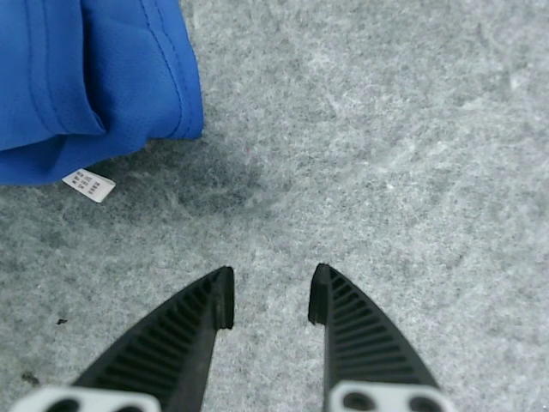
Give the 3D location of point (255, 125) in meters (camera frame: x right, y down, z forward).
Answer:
(-0.010, -0.032, 0.154)

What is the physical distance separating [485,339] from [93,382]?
0.145m

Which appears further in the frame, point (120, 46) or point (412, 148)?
point (412, 148)

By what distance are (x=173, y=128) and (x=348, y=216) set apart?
0.075 metres

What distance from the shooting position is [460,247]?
155 millimetres

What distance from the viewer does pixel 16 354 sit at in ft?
0.544

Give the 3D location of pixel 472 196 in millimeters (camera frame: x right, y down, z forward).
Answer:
(75, -4, 153)

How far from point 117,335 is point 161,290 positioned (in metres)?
0.027

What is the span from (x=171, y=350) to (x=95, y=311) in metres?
0.091

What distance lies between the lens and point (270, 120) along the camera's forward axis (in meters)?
0.154

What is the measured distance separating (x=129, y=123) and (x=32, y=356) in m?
0.116

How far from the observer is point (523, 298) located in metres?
0.155

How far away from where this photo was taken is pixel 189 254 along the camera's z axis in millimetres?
159

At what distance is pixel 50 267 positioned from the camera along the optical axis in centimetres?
16.2

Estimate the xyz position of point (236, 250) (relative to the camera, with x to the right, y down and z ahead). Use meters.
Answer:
(-0.018, 0.018, 0.158)

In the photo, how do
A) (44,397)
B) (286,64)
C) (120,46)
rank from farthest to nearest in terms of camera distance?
1. (286,64)
2. (120,46)
3. (44,397)

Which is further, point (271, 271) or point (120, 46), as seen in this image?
point (271, 271)

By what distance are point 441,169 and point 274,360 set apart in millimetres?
103

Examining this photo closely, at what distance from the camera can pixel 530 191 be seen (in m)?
0.152

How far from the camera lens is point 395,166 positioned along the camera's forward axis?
153mm

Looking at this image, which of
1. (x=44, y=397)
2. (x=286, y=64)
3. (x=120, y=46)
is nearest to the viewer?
(x=44, y=397)

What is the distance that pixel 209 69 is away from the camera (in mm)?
153

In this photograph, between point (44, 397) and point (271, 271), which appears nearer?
point (44, 397)
